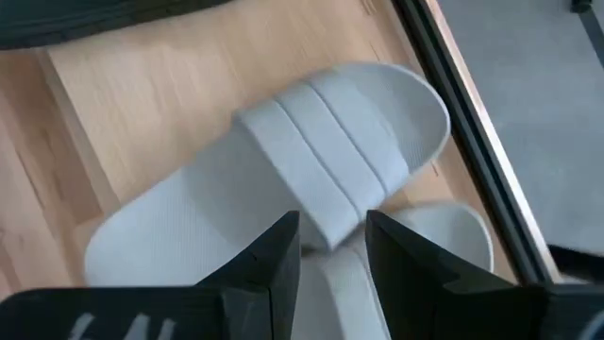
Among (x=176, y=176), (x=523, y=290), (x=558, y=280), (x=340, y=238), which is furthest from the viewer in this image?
(x=558, y=280)

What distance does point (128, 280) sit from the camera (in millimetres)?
180

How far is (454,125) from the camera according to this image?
289 millimetres

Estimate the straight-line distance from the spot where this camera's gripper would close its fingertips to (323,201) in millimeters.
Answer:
62

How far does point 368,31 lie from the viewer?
29.0 centimetres

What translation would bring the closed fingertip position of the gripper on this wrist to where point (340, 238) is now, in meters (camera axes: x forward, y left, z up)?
(0.062, -0.008, -0.019)

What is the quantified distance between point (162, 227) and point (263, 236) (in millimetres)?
134

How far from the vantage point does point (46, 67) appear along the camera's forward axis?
0.265 m

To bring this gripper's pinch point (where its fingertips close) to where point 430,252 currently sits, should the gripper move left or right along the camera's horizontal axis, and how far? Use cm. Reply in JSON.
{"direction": "right", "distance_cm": 1.9}

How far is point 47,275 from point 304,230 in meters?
0.231

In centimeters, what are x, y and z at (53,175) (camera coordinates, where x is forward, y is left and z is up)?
(25.7, 21.6, -0.4)

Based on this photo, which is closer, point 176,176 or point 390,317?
point 390,317

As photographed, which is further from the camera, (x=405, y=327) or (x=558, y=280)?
(x=558, y=280)

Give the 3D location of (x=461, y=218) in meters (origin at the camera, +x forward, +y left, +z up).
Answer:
(0.220, -0.111, -0.035)

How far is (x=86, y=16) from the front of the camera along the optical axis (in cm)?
20.2

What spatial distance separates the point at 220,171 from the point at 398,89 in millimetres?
134

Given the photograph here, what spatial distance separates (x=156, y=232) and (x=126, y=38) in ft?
0.499

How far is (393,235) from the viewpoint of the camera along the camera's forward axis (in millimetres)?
83

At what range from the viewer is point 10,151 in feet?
0.839

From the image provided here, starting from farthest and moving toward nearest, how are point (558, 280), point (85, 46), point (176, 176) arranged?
point (558, 280) > point (85, 46) > point (176, 176)

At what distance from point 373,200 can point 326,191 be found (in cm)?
3.0

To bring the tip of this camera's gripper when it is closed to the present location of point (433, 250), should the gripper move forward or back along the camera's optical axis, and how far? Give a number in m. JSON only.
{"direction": "back", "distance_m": 0.036}

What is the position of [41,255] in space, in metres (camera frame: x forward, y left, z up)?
(0.251, 0.221, -0.071)

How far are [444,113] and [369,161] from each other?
3.13 inches

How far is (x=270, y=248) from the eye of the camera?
7.4 centimetres

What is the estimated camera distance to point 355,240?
7.01 inches

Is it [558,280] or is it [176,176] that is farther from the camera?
[558,280]
